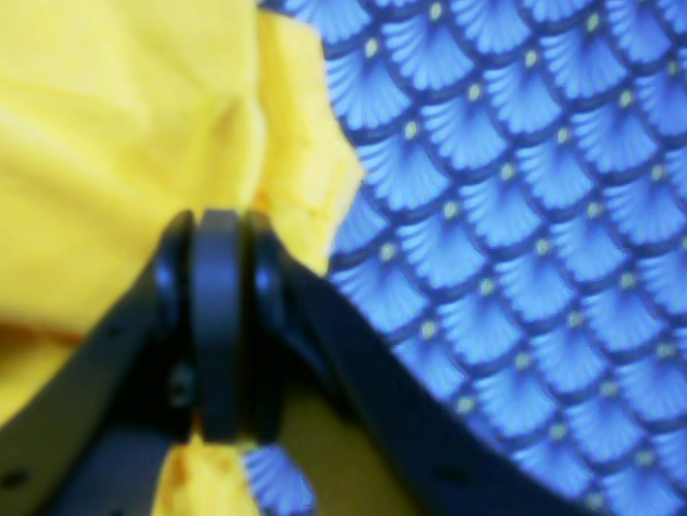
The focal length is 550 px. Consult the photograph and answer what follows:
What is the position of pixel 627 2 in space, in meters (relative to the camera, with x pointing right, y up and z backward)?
(0.096, 0.088, -0.218)

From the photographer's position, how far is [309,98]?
0.532ft

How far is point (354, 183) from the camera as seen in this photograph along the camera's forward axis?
0.558 ft

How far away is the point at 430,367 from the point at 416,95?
0.09m

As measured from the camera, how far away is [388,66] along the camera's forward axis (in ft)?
0.58

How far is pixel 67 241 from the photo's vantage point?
0.426 feet

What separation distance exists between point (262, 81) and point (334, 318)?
9.2 centimetres

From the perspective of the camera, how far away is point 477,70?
0.19 m

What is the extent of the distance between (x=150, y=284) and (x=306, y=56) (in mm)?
99

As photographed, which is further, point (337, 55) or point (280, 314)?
point (337, 55)

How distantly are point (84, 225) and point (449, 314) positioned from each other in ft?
0.38

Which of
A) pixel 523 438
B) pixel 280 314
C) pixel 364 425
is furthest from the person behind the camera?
pixel 523 438

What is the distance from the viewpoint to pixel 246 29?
0.499 ft

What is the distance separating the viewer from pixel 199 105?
0.14 metres

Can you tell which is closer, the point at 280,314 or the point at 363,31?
the point at 280,314

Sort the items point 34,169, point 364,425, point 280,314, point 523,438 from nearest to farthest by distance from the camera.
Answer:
point 364,425 → point 280,314 → point 34,169 → point 523,438

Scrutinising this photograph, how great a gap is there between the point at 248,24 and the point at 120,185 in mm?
57

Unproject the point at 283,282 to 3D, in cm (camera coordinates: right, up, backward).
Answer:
(-1.0, -0.4, -9.2)

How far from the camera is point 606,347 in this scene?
213mm

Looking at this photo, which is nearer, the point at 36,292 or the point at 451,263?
the point at 36,292

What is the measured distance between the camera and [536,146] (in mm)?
200

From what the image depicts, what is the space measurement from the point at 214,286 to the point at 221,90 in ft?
0.26

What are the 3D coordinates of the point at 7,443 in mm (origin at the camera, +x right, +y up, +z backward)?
(-38, -21, -57)
